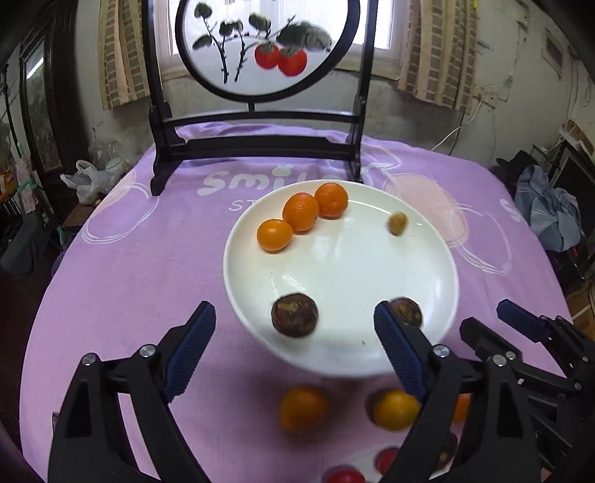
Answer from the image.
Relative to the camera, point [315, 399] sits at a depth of 5.5 inches.
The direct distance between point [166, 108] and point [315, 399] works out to 18.5 inches.
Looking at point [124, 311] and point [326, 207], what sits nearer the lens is point [124, 311].
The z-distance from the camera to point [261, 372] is 6.9 inches.
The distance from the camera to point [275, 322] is 7.3 inches.
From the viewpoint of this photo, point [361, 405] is 6.1 inches away.
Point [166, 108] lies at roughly 12.3 inches from the camera.
